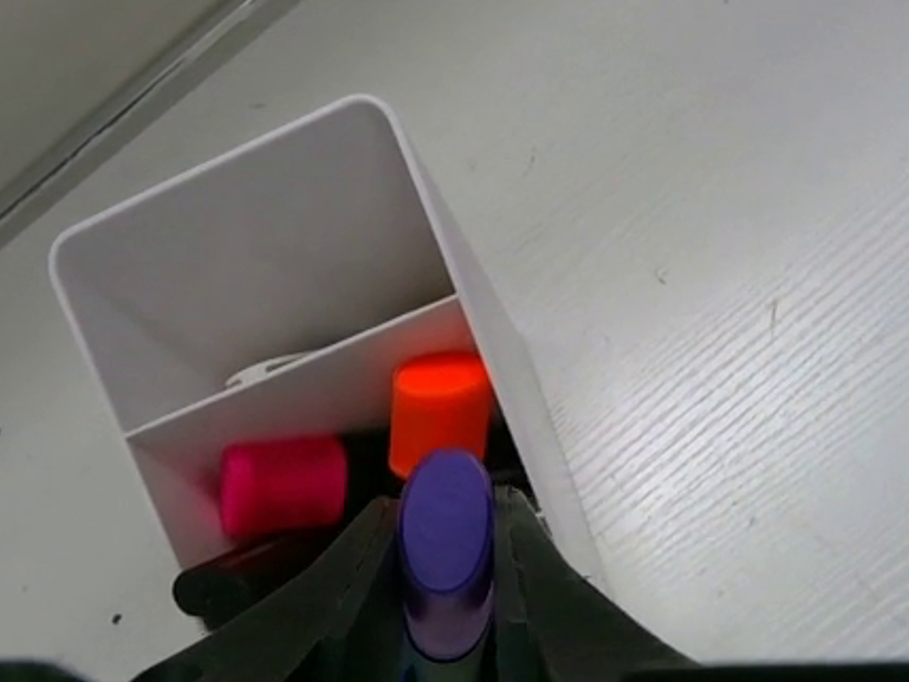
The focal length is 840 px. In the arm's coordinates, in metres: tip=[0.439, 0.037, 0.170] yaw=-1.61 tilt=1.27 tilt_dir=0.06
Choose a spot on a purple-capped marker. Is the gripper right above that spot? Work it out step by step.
Purple-capped marker: at (444, 521)
Spot straight below the gripper: (450, 511)
Offset right in the image ≈ 0.005 m
Offset up in the image ≈ -0.006 m
Image right, in the arm's axes = (cos(yaw), sin(yaw)) = (cos(-1.61), sin(-1.61)) = (-0.039, -0.999)
Image up, in the arm's axes = (-sin(yaw), cos(yaw)) = (0.999, -0.039)
Move = offset right × image right + offset up × image up = 0.005 × (-0.039, -0.999) + (-0.006) × (0.999, -0.039) = (-0.006, -0.005) m
Goal = tip + move = (0.439, 0.037) + (-0.006, -0.005) = (0.433, 0.032) m
Distance to move = √((-0.006)² + (-0.005)²) = 0.008 m
Lined up (within 0.02 m)? 0.008 < 0.02, so yes
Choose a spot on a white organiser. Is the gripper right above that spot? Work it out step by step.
White organiser: at (253, 228)
Spot straight below the gripper: (450, 511)
Offset right in the image ≈ -0.064 m
Offset up in the image ≈ 0.088 m
Image right, in the arm's axes = (cos(yaw), sin(yaw)) = (cos(-1.61), sin(-1.61)) = (-0.039, -0.999)
Image up, in the arm's axes = (-sin(yaw), cos(yaw)) = (0.999, -0.039)
Move = offset right × image right + offset up × image up = -0.064 × (-0.039, -0.999) + 0.088 × (0.999, -0.039) = (0.090, 0.061) m
Goal = tip + move = (0.439, 0.037) + (0.090, 0.061) = (0.529, 0.098) m
Distance to move = √(0.090² + 0.061²) = 0.109 m
Lined up (within 0.02 m)? 0.109 ≥ 0.02, so no
